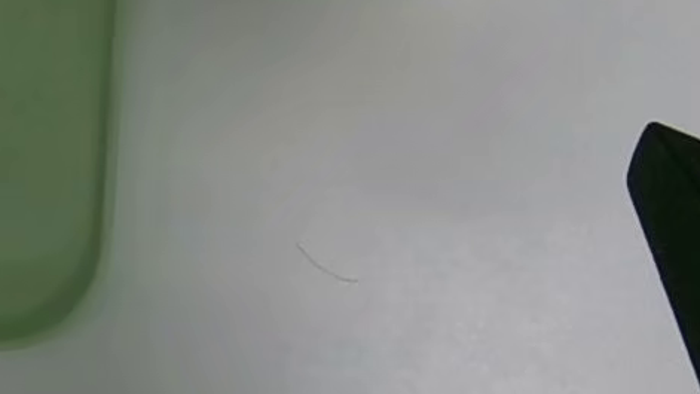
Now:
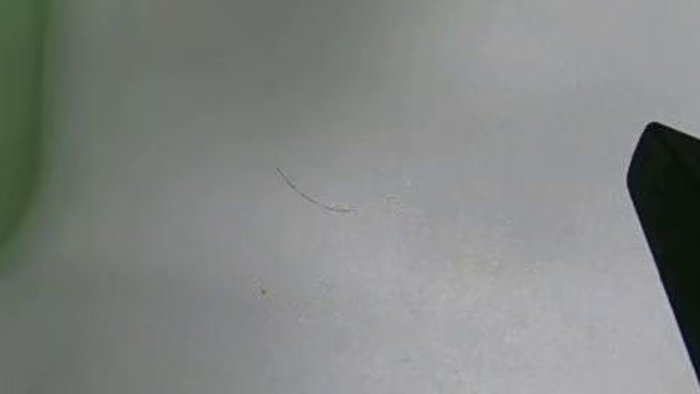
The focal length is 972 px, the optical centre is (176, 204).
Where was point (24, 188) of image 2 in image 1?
[86, 261]
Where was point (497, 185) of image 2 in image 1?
[481, 259]
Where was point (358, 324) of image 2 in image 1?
[366, 376]
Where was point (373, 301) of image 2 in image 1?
[378, 356]
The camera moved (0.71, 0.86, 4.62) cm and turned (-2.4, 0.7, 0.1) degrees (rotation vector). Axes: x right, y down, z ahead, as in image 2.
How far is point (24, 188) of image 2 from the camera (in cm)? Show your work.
Same point in image 1: (86, 261)
Lens distortion: small
Corrected for the turn = (86, 261) rotated by (2.4, -0.7, -0.1) degrees = (74, 220)
Disparity in x = 74 - 24 = 50 px
Pixels from centre = 74 - 176 = -102 px
Depth = (focal length · move right - pixels from centre · move ahead) / disparity = (972 · 0.71 - (-102) · 4.62) / 50 = (690.12 - (-471.24)) / 50 = 1161.36 / 50 = 23.2 cm
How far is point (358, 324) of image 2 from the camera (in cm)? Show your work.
Same point in image 1: (366, 376)
Lens distortion: small
Corrected for the turn = (366, 376) rotated by (2.4, -0.7, -0.1) degrees = (353, 334)
Disparity in y = 334 - 324 = 10 px
Pixels from centre = 334 - 204 = 130 px
Depth = (focal length · move down - pixels from centre · move ahead) / disparity = (972 · 0.86 - 130 · 4.62) / 10 = (835.92 - 600.6) / 10 = 235.32 / 10 = 23.5 cm
